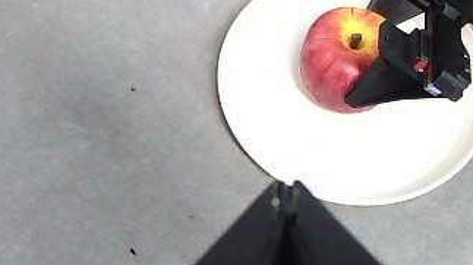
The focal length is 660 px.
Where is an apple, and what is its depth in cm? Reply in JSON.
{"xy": [341, 41], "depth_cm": 46.0}
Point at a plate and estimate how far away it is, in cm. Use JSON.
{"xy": [387, 154], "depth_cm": 47.2}
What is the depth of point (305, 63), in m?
0.472
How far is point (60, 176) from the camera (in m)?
0.462
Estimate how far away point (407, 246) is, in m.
0.447
